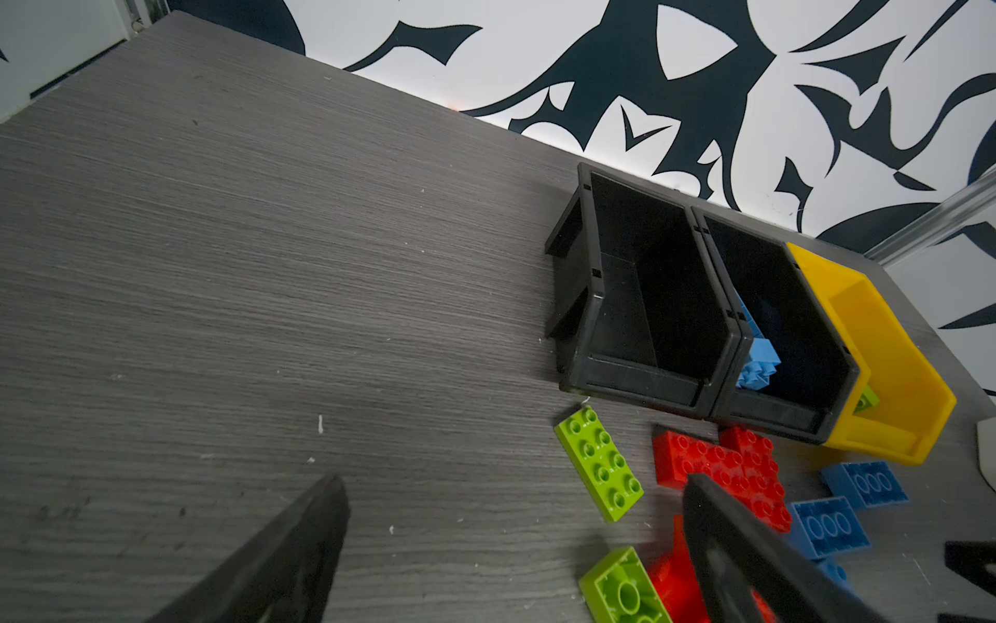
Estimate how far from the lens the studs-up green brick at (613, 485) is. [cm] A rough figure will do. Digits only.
23
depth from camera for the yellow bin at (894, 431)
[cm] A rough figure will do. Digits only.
32
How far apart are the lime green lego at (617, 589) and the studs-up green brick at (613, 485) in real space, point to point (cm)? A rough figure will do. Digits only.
5
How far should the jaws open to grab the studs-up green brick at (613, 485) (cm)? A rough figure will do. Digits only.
3
